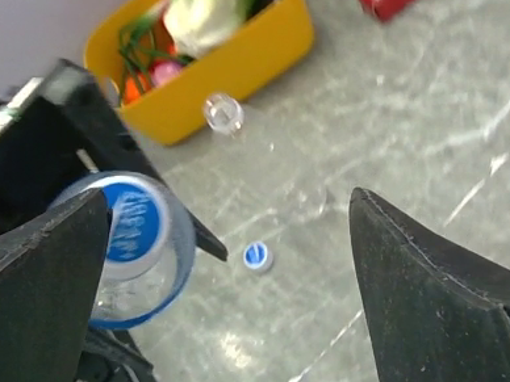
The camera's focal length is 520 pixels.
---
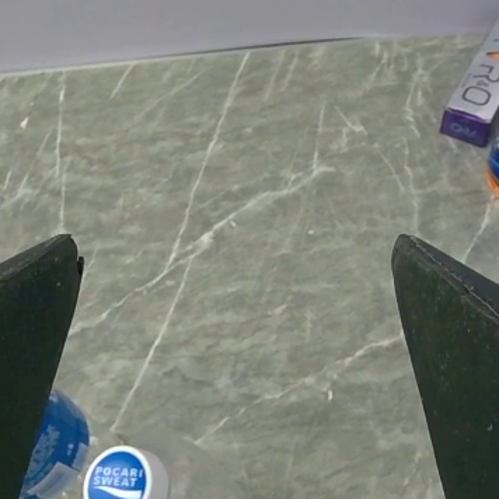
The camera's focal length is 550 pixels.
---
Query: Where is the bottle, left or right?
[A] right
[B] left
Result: B
